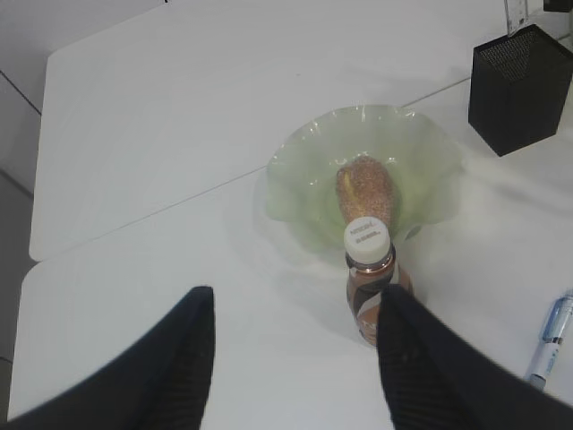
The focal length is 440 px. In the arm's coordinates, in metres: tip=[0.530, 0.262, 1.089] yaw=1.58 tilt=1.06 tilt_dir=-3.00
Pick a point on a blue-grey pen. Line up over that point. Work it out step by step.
Blue-grey pen: pixel (550, 351)
Going straight down, the gripper lands: below the picture
Offset right in the picture ≈ 0.151 m
Offset up in the picture ≈ 0.088 m
Picture right, in the arm's axes = (cos(yaw), sin(yaw)) = (cos(1.58), sin(1.58)) = (-0.009, 1.000)
Picture up, in the arm's axes = (-sin(yaw), cos(yaw)) = (-1.000, -0.009)
Move = offset right * picture right + offset up * picture up = 0.151 * (-0.009, 1.000) + 0.088 * (-1.000, -0.009) = (-0.089, 0.150) m
New position = tip + move = (0.530, 0.262) + (-0.089, 0.150) = (0.441, 0.412) m
Length of the move = sqrt((-0.089)^2 + 0.150^2) = 0.174 m
Already lined up (within 0.02 m)? 0.174 >= 0.02, so no
